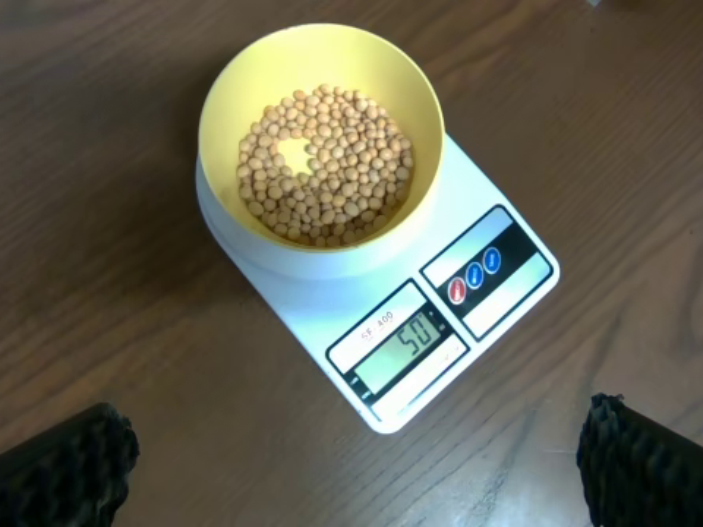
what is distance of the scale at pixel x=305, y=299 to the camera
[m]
0.272

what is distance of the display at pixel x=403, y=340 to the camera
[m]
0.275

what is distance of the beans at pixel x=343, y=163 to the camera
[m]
0.265

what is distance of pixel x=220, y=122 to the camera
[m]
0.243

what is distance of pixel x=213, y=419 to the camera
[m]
0.280

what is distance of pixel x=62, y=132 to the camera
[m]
0.315

